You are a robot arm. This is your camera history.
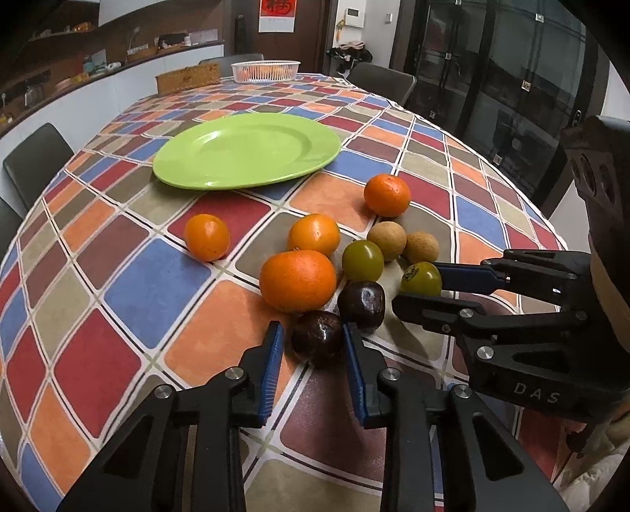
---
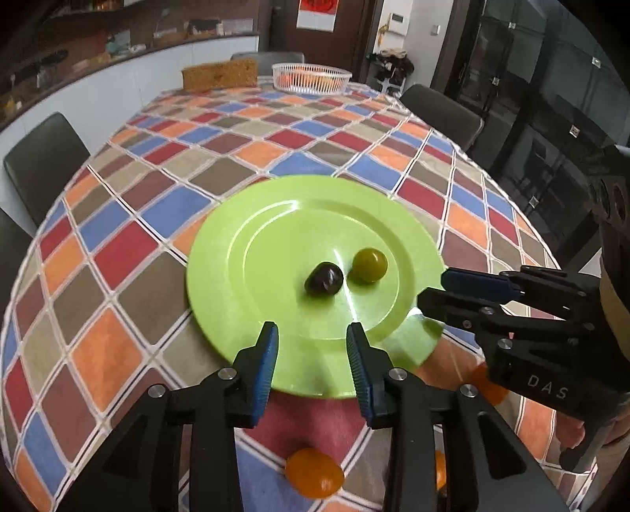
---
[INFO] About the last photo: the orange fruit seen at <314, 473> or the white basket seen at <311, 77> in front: the orange fruit
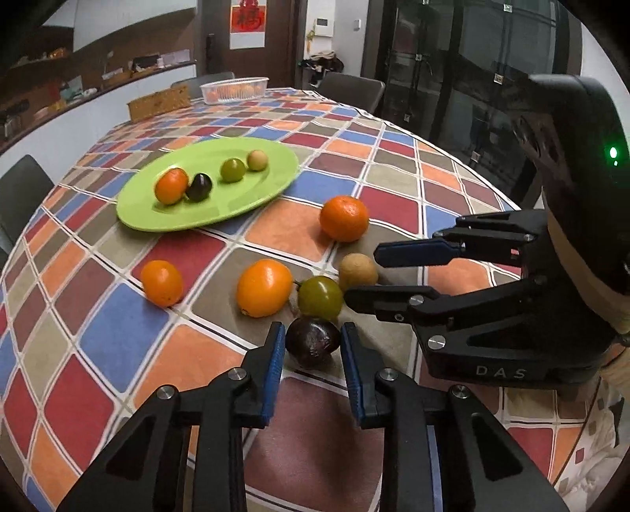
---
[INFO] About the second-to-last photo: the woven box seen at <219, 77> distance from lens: 56 centimeters
